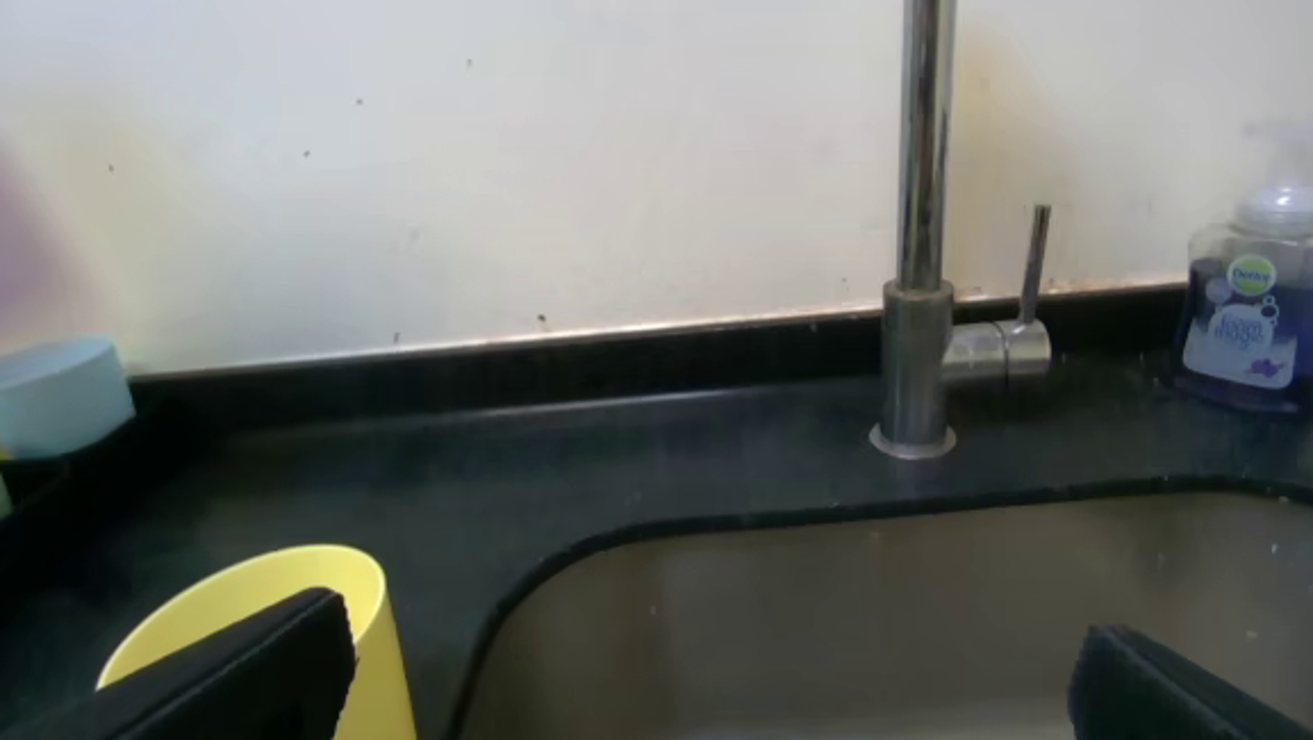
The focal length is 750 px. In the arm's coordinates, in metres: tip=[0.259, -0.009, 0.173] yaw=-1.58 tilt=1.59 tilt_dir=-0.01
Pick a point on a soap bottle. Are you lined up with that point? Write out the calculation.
Soap bottle: pixel (1268, 288)
Where the gripper would land if lowered vertically: below the image
Offset right in the image ≈ 0.289 m
Offset up in the image ≈ 0.324 m
Image right, in the arm's axes = (cos(yaw), sin(yaw)) = (cos(-1.58), sin(-1.58)) = (-0.009, -1.000)
Image up, in the arm's axes = (-sin(yaw), cos(yaw)) = (1.000, -0.009)
Move = offset right · image right + offset up · image up = 0.289 · (-0.009, -1.000) + 0.324 · (1.000, -0.009) = (0.321, -0.292) m
Target = tip + move = (0.259, -0.009) + (0.321, -0.292) = (0.580, -0.301) m
Length of the move = √(0.321² + (-0.292)²) = 0.434 m
Lined up (within 0.02 m)? 0.434 ≥ 0.02, so no
